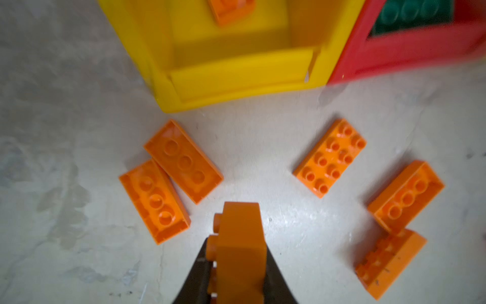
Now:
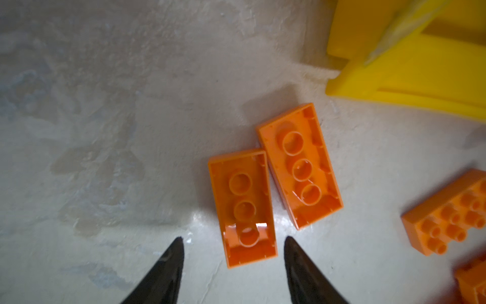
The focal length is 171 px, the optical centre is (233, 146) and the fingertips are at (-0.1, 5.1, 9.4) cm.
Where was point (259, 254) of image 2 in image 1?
[176, 229]
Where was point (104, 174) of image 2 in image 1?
[67, 204]
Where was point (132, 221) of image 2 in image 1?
[93, 231]
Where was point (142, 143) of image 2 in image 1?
[84, 177]
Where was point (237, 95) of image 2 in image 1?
[133, 128]
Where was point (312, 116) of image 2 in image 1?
[175, 126]
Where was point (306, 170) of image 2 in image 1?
[187, 162]
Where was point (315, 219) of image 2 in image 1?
[207, 193]
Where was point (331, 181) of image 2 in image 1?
[207, 164]
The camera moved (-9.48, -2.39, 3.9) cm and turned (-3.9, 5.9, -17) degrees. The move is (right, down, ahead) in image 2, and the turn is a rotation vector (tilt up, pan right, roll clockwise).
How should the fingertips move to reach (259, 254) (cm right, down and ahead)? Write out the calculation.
Match in image 1: (176, 229)
Lens distortion: small
Corrected for the turn = (176, 229) rotated by (3.9, -5.9, 17) degrees = (137, 196)
Shift in x = 137 - 259 = -122 px
Pixels from centre = 137 - 233 = -96 px
Depth = (focal length * move right - pixels from centre * move ahead) / shift = (171 * (-9.48) - (-96) * 3.9) / (-122) = (-1621.08 - (-374.4)) / (-122) = -1246.68 / (-122) = 10.2 cm
Right of the camera ~ 1.6 cm
Down from the camera ~ 6.1 cm
From the fingertips = (right, down, depth) - fingertips = (1.6, 6.1, 10.2) - (-0.1, 5.1, 9.4) = (1.7, 1.0, 0.8) cm
Between the fingers? maybe
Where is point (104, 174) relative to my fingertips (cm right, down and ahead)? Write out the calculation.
Match in image 1: (67, 204)
Lens distortion: small
Corrected for the turn = (67, 204) rotated by (3.9, -5.9, 17) degrees = (22, 139)
Shift in x = 22 - 104 = -82 px
Pixels from centre = 22 - 233 = -211 px
Depth = (focal length * move right - pixels from centre * move ahead) / shift = (171 * (-9.48) - (-211) * 3.9) / (-82) = (-1621.08 - (-822.9)) / (-82) = -798.18 / (-82) = 9.7 cm
Right of the camera = (x - centre x) * depth / focal length = (104 - 233) * 9.7 / 171 = -7.3 cm
Down from the camera = (y - centre y) * depth / focal length = (174 - 146) * 9.7 / 171 = 1.6 cm
From the fingertips = (right, down, depth) - fingertips = (-7.3, 1.6, 9.7) - (-0.1, 5.1, 9.4) = (-7.2, -3.5, 0.3) cm
Between the fingers? no
